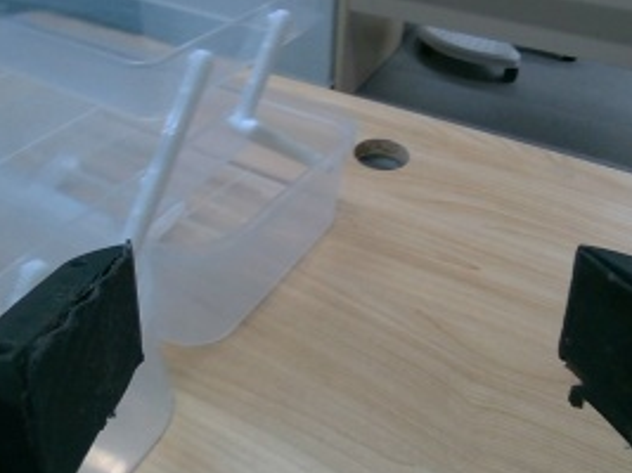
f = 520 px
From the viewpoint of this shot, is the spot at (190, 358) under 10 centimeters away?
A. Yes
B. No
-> B.
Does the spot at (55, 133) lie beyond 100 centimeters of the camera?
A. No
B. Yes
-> A.
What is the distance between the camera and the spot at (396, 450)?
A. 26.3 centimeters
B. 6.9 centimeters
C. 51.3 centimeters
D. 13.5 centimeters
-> A.
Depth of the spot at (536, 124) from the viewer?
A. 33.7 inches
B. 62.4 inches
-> B.
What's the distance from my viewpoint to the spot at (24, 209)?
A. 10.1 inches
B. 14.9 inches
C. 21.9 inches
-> B.
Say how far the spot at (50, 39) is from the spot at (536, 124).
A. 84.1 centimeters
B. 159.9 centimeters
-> B.
